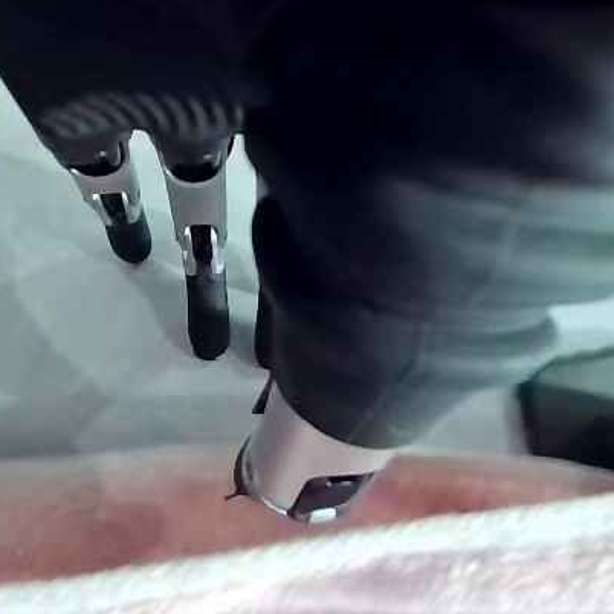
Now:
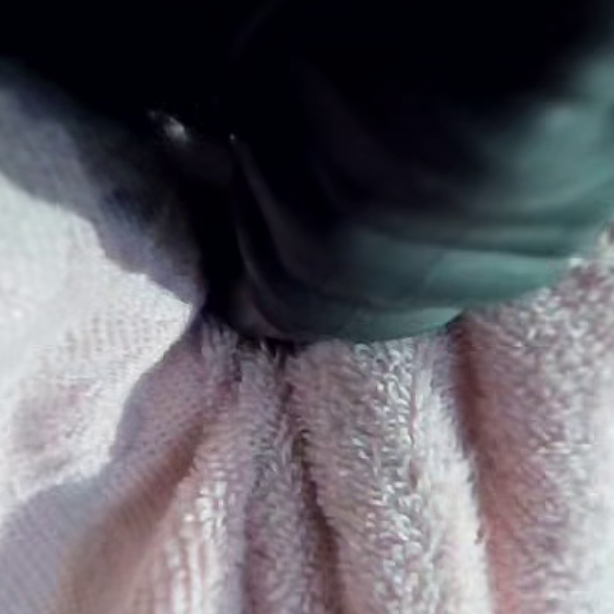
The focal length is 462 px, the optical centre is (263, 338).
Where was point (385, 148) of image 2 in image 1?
out of view
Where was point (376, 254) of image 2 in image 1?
out of view
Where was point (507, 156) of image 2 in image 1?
out of view
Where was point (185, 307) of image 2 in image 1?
out of view
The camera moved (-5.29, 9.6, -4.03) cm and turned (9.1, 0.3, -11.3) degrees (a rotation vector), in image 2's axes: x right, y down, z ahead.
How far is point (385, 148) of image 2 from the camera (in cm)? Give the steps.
Same point in image 1: out of view, so can't triangulate
Estimated depth ≈ 5.5 cm
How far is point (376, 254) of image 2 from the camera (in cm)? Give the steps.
Same point in image 1: out of view, so can't triangulate
Estimated depth ≈ 6.2 cm
